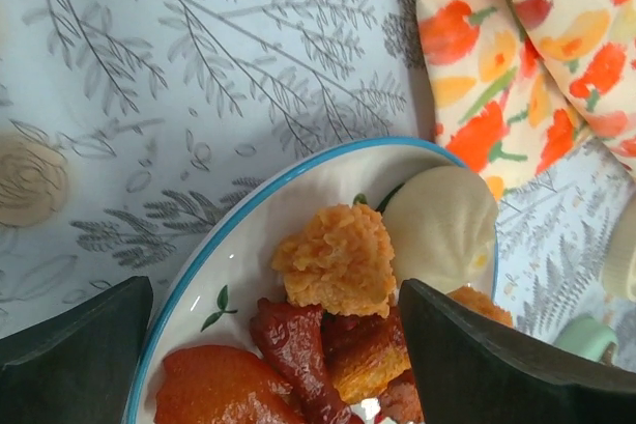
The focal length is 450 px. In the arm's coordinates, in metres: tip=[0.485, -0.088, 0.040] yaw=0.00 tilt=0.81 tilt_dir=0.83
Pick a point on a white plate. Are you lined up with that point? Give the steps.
White plate: at (239, 266)
Going straight down, the gripper lands at: (257, 271)
Offset right in the picture ≈ -0.008 m
Offset up in the picture ≈ 0.003 m
Picture right, in the arm's axes = (cos(yaw), sin(yaw)) = (cos(0.00), sin(0.00)) = (1.000, 0.000)
Picture up, in the arm's axes = (-sin(yaw), cos(yaw)) = (0.000, 1.000)
Move = offset right × picture right + offset up × picture up = -0.008 × (1.000, 0.000) + 0.003 × (0.000, 1.000) = (-0.008, 0.003) m
Target = tip + move = (0.485, -0.088) + (-0.008, 0.003) = (0.477, -0.085) m
Length of the move = √((-0.008)² + 0.003²) = 0.009 m
Lined up (within 0.02 m)? 0.009 < 0.02, so yes
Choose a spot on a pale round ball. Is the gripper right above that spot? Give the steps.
Pale round ball: at (440, 226)
Going straight down, the gripper lands at: (257, 271)
Offset right in the picture ≈ 0.057 m
Offset up in the picture ≈ 0.014 m
Picture right, in the arm's axes = (cos(yaw), sin(yaw)) = (cos(0.00), sin(0.00)) = (1.000, 0.000)
Picture up, in the arm's axes = (-sin(yaw), cos(yaw)) = (0.000, 1.000)
Move = offset right × picture right + offset up × picture up = 0.057 × (1.000, 0.000) + 0.014 × (0.000, 1.000) = (0.057, 0.014) m
Target = tip + move = (0.485, -0.088) + (0.057, 0.014) = (0.542, -0.074) m
Length of the move = √(0.057² + 0.014²) = 0.059 m
Lined up (within 0.02 m)? 0.059 ≥ 0.02, so no
